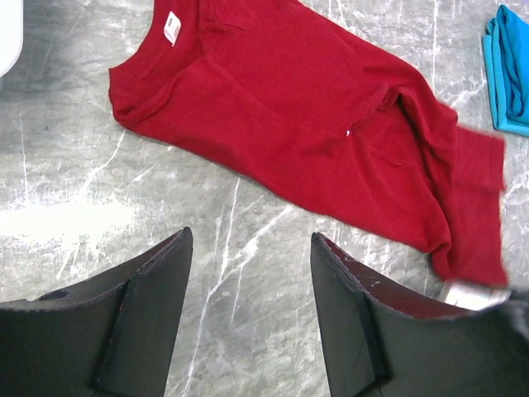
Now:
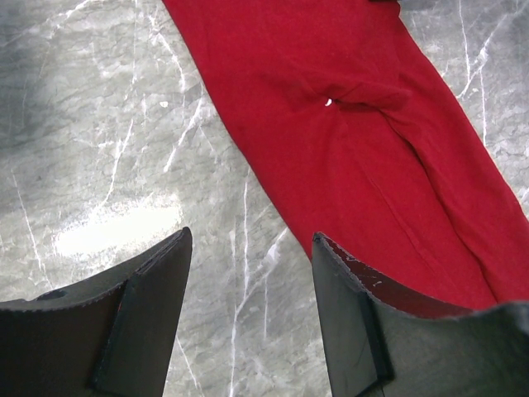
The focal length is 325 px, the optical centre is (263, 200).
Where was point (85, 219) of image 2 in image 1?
[83, 177]
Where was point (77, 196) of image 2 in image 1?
[80, 153]
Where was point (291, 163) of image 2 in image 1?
[282, 168]
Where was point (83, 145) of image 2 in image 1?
[96, 108]
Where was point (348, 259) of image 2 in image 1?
on the gripper
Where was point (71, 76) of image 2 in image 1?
[98, 43]
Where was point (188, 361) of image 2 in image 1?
hidden
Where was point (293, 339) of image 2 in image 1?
[256, 328]
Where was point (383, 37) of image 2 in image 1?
[373, 83]
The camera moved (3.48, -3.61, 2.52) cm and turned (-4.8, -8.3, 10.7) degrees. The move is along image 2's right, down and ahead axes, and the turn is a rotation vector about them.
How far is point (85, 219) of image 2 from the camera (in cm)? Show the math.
In image 1: (83, 177)
Lens distortion: small
Without the rotation = (83, 177) rotated by (4.8, 8.3, -10.7) degrees = (136, 180)
Disparity in x = 136 - 85 = 51 px
Pixels from centre = 136 - 263 = -127 px
Depth = (focal length · move right - pixels from centre · move ahead) / disparity = (325 · 3.48 - (-127) · 2.52) / 51 = (1131 - (-320.04)) / 51 = 1451.04 / 51 = 28.5 cm
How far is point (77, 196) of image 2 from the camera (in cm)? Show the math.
In image 1: (80, 153)
Lens distortion: small
Without the rotation = (80, 153) rotated by (4.8, 8.3, -10.7) degrees = (128, 158)
Disparity in x = 128 - 77 = 51 px
Pixels from centre = 128 - 263 = -135 px
Depth = (focal length · move right - pixels from centre · move ahead) / disparity = (325 · 3.48 - (-135) · 2.52) / 51 = (1131 - (-340.2)) / 51 = 1471.2 / 51 = 28.8 cm
